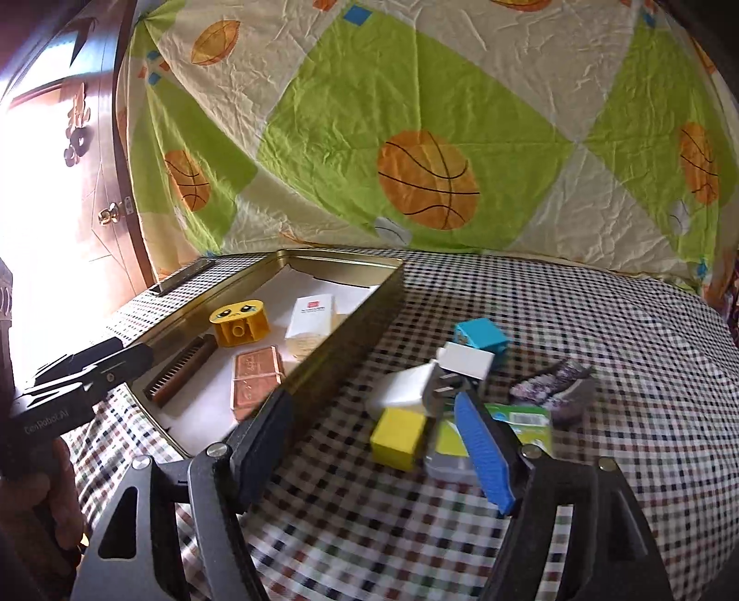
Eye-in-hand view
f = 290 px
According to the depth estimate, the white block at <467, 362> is 8 in from the camera.
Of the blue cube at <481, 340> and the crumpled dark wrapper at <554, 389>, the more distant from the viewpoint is the blue cube.
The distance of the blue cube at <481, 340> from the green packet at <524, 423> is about 3 in.
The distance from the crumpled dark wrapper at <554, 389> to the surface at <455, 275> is 10 in.
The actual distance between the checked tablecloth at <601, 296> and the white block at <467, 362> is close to 11 in.
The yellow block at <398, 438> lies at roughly 6 in from the camera.
